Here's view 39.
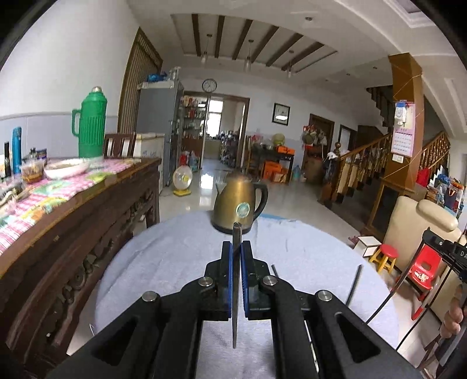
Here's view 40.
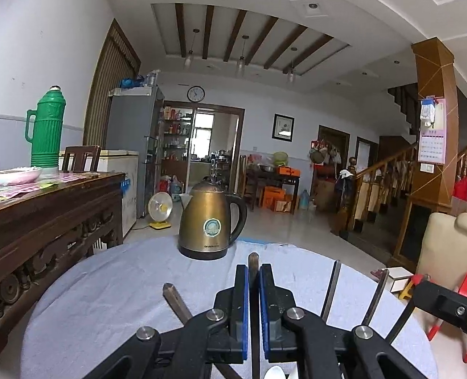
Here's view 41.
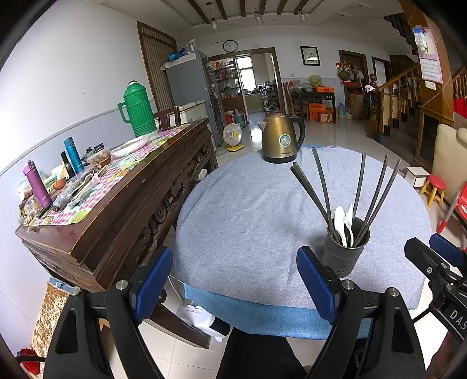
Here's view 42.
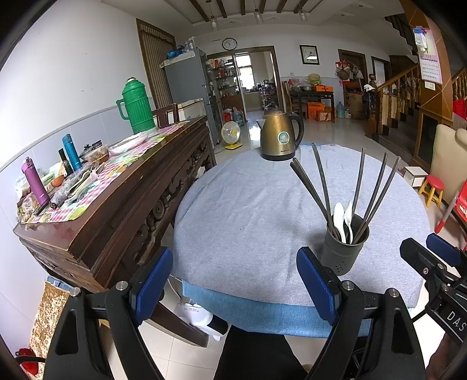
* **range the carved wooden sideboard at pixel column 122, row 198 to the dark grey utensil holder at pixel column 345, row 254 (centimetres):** 44
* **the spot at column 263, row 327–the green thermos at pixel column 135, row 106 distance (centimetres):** 97
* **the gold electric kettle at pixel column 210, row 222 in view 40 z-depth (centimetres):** 62
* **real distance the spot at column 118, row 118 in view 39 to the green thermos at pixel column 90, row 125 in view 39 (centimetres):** 185
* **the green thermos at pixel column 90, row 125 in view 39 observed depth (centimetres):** 51
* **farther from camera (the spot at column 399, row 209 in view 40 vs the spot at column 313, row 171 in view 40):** spot at column 313, row 171 in view 40
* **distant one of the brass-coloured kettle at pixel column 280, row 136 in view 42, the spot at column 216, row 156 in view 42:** spot at column 216, row 156 in view 42
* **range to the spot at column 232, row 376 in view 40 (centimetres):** 12
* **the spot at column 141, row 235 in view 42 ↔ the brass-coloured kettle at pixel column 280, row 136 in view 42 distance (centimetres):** 61
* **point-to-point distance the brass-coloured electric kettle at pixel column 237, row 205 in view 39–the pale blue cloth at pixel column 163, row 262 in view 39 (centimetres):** 31
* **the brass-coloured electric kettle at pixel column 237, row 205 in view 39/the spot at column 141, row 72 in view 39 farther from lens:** spot at column 141, row 72 in view 39
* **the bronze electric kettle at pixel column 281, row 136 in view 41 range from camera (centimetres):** 68
